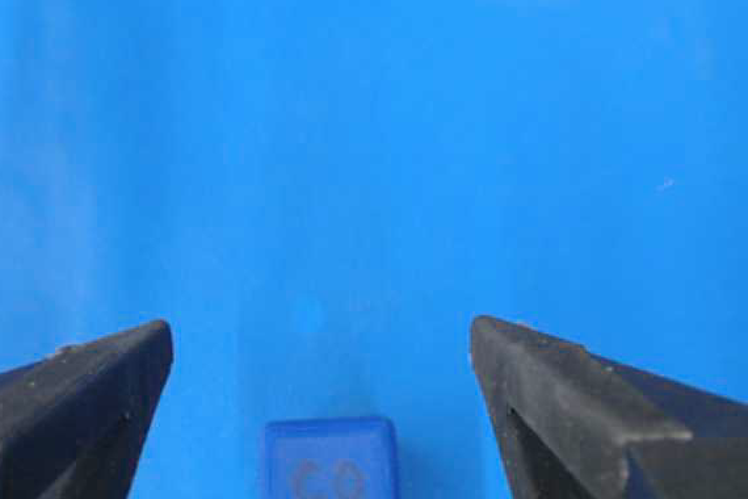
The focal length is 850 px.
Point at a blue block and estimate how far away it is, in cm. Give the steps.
Location: (331, 485)
Opposite edges: (264, 496), (398, 490)
Apparent size = √((398 - 264)² + (496 - 490)²) = 134 px
Physical size ≈ 3.4 cm
Depth = focal length · physical size / apparent size = 850 · 3.4 / 134 = 21.6 cm
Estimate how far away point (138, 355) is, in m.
0.14
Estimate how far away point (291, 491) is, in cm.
21.9
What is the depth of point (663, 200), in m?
0.31
